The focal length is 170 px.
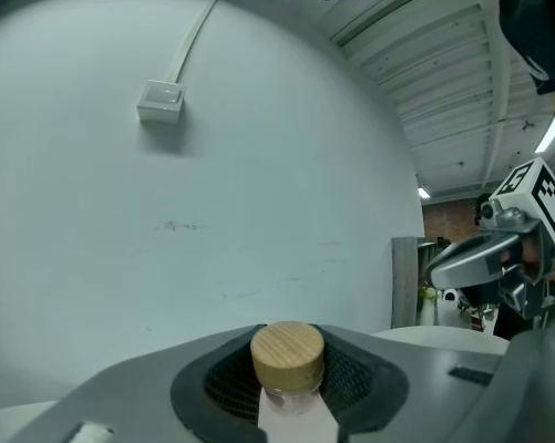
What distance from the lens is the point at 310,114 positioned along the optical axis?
55.3cm

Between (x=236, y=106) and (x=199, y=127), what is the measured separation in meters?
0.124

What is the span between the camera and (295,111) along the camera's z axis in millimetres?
512

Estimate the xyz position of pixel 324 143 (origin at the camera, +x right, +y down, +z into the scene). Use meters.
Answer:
(0.160, -0.279, 0.563)

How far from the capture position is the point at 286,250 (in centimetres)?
40.1

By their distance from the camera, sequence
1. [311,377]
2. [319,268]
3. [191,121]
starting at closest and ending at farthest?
[311,377] < [191,121] < [319,268]

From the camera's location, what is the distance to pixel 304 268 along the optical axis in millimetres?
421

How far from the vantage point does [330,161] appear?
563mm

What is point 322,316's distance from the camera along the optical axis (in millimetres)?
430

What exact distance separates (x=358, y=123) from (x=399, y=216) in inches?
23.34

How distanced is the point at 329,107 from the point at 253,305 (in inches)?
30.87

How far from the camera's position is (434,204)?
4387 mm

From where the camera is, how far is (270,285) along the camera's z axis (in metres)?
0.361

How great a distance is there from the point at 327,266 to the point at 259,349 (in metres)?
0.440

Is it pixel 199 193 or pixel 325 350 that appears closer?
pixel 325 350

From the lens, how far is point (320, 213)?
0.489m

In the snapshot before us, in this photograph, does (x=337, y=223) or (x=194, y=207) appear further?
(x=337, y=223)

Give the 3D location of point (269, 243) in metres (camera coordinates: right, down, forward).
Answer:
(-0.018, 0.049, 0.379)

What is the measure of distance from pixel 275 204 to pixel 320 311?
1.081 ft

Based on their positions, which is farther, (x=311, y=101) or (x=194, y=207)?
(x=311, y=101)

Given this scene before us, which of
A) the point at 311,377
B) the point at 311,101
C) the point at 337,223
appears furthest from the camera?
the point at 311,101

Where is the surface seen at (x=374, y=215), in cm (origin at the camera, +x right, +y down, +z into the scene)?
(43.8, -3.7, 69.3)

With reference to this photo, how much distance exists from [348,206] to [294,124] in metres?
0.330
